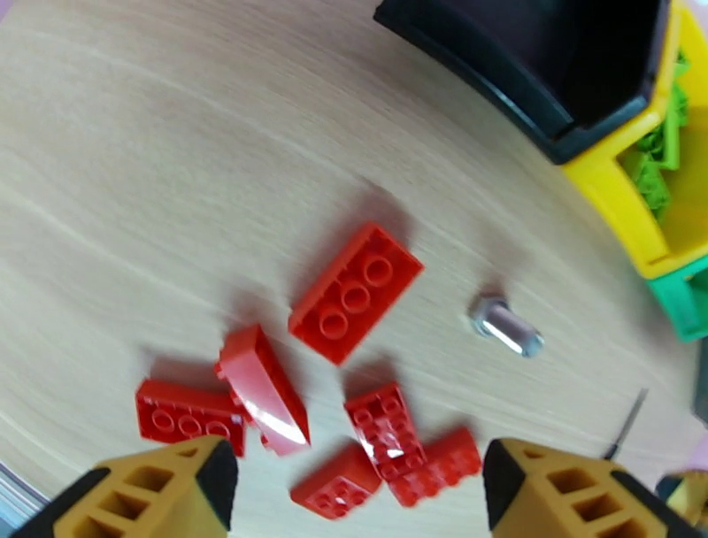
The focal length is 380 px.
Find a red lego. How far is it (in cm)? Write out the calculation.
Position in the image: (374, 270)
Opposite edges: (308, 344), (396, 243)
Apparent size = √((396 - 308)² + (344 - 243)²) = 134 px
Physical size ≈ 6.2 cm
Distance from the camera = focal length · physical size / apparent size = 380 · 6.2 / 134 = 17.6 cm
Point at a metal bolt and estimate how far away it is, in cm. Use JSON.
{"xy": [492, 318], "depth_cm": 19.4}
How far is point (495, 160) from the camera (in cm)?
19.0
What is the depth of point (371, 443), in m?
0.194
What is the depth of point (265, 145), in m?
0.168
